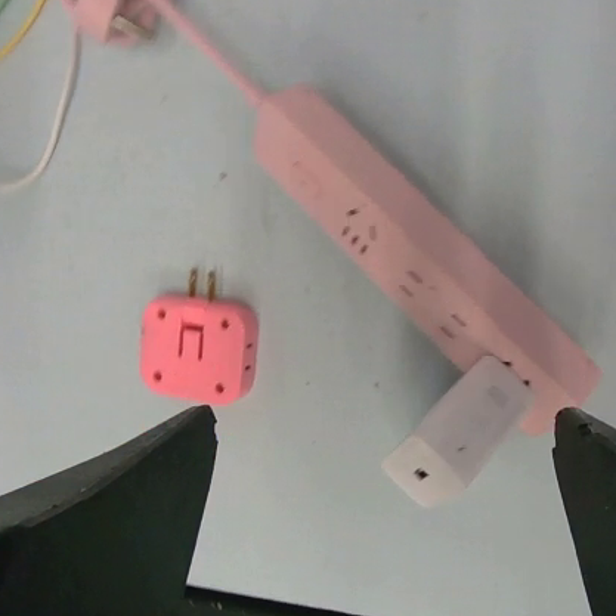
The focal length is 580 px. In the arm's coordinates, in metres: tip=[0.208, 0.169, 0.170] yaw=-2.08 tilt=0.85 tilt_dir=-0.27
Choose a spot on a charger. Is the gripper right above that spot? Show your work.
Charger: pixel (445, 454)
Where the gripper would land: (454, 374)
Offset right in the picture ~ 0.001 m
Offset up in the picture ~ -0.029 m
Picture right, in the arm's axes = (cos(yaw), sin(yaw)) = (cos(-2.08), sin(-2.08)) = (-0.487, -0.873)
Picture up, in the arm's axes = (-sin(yaw), cos(yaw)) = (0.873, -0.487)
Move = offset right * picture right + offset up * picture up = 0.001 * (-0.487, -0.873) + (-0.029) * (0.873, -0.487) = (-0.026, 0.013) m
Target = tip + move = (0.208, 0.169) + (-0.026, 0.013) = (0.182, 0.182) m
Distance to move = sqrt((-0.026)**2 + 0.013**2) = 0.029 m
Lined up (within 0.02 m)? 0.029 >= 0.02, so no
